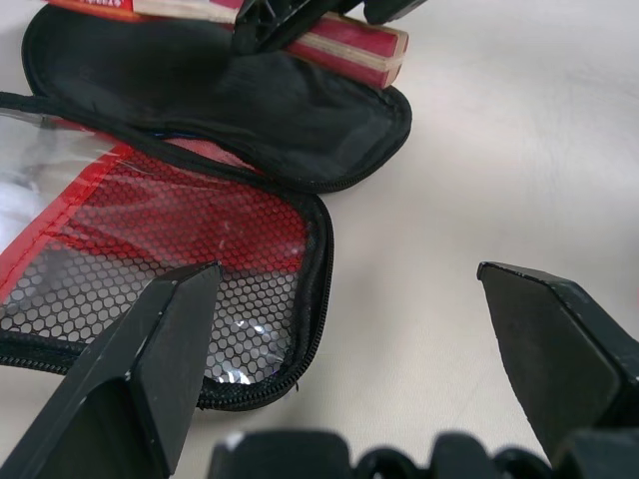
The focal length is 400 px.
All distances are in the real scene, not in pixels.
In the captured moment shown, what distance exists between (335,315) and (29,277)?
11.5 centimetres

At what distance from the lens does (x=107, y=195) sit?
0.174 m

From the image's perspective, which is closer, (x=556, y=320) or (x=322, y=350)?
(x=556, y=320)

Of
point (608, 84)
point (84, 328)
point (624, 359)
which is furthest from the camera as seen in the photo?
point (608, 84)

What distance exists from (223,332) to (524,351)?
10.0 cm

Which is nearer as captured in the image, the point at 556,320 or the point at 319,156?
the point at 556,320

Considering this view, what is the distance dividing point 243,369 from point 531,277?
9.5cm

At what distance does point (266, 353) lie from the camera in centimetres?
14.1

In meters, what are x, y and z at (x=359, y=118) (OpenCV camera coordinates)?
(0.022, -0.068, 0.217)

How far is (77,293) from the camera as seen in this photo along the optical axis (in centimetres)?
13.8

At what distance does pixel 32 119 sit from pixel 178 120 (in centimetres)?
8.3

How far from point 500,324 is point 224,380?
3.40 inches

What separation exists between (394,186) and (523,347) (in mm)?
133

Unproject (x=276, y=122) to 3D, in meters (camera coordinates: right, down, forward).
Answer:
(-0.023, -0.065, 0.215)

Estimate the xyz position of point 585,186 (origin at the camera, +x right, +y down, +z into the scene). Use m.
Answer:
(0.143, -0.030, 0.209)

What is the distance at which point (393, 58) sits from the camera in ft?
0.543

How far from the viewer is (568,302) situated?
0.071 m

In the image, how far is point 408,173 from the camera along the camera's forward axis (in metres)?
0.211

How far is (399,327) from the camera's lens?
0.163 m

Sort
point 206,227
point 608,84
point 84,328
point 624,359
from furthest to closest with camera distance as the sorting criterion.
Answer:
1. point 608,84
2. point 206,227
3. point 84,328
4. point 624,359

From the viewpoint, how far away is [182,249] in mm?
165

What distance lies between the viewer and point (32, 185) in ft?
0.576
